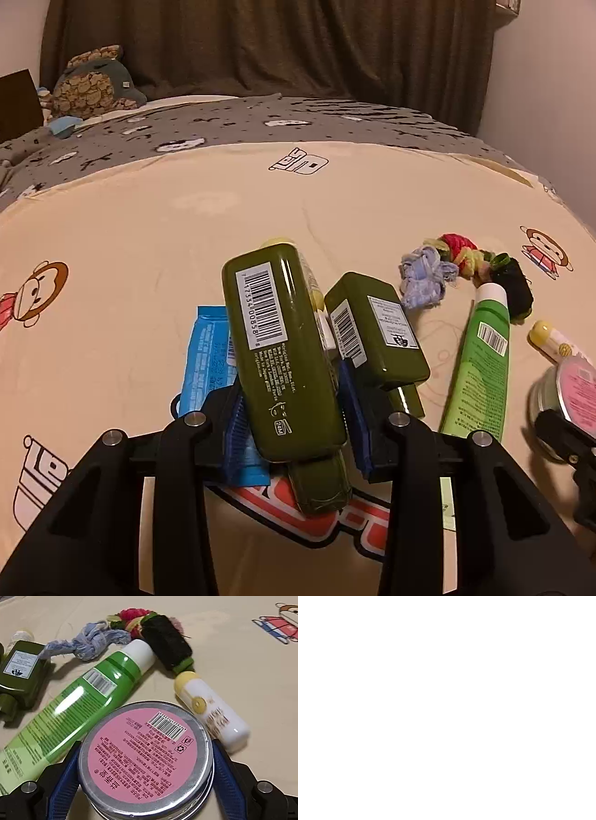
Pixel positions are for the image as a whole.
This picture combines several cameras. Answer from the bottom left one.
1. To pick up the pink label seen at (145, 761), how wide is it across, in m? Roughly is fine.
Around 0.05 m
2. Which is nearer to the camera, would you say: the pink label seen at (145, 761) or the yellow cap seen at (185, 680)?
The pink label
